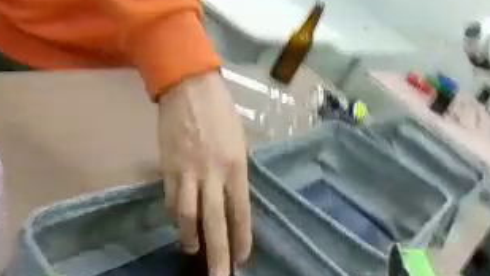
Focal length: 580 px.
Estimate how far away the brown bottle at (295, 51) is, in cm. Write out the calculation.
Real size ≈ 18.6 cm
Endpoints: (278, 80), (323, 5)
Size in pixels = √((323 - 278)² + (80 - 5)²) = 87 px
Distance from the camera = focal length × real size / size in pixels = 580 × 18.6 / 87 = 124.0 cm
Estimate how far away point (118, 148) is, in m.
0.724
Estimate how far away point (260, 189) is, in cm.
64.4
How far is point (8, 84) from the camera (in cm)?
73.3
